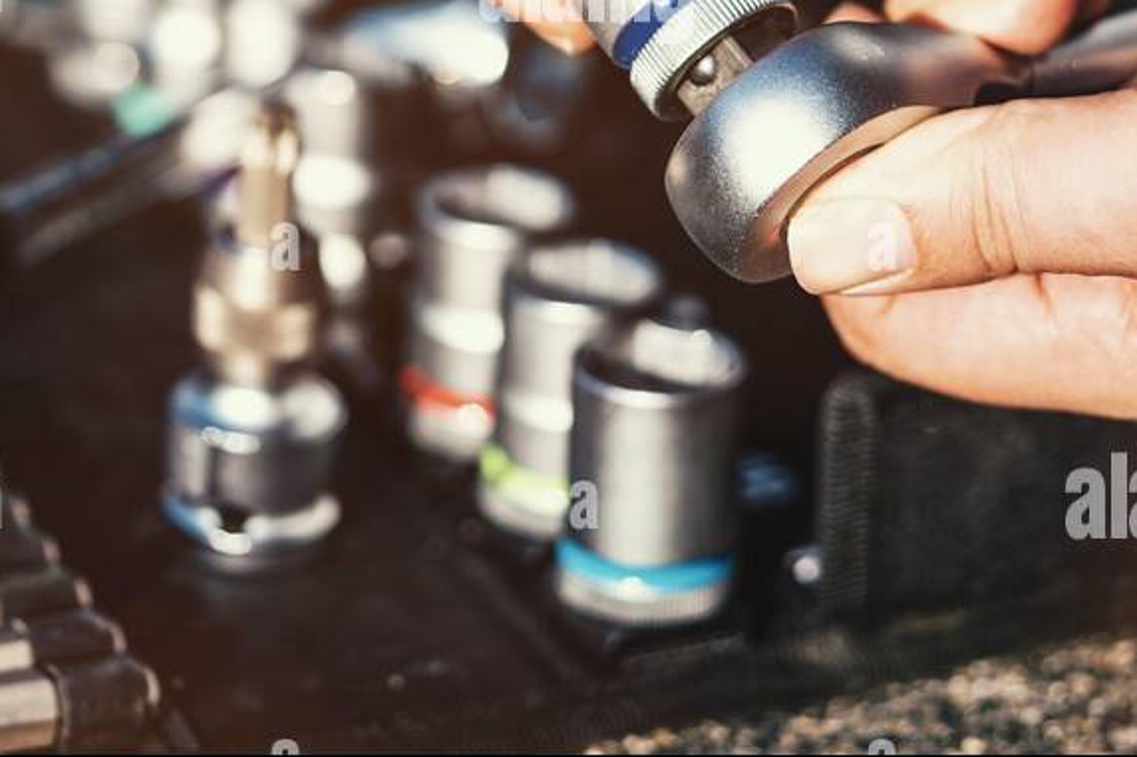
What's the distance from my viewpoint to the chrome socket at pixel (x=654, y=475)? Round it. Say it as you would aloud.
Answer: Forty-eight centimetres
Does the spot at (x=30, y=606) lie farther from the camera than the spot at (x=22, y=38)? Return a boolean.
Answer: False
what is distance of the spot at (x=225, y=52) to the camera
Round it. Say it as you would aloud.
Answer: Sixty centimetres
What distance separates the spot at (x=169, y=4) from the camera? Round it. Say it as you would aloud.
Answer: Sixty centimetres
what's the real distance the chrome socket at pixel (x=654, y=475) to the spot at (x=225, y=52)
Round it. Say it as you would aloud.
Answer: Fifteen centimetres
